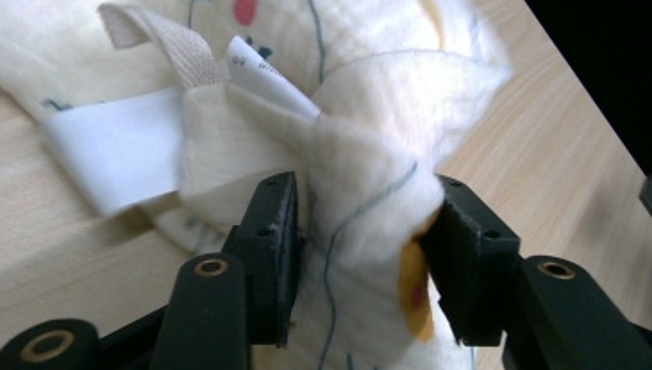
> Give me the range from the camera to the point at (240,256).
Maybe 0.070 m.
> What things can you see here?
Patterned cloth with loop and white tags, black gripper jaws, wood-grain surface
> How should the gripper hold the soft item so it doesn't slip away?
Pinch a thick bunched fold firmly between both jaws and lift it gently.
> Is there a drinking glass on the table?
No, there is no drinking glass in view.
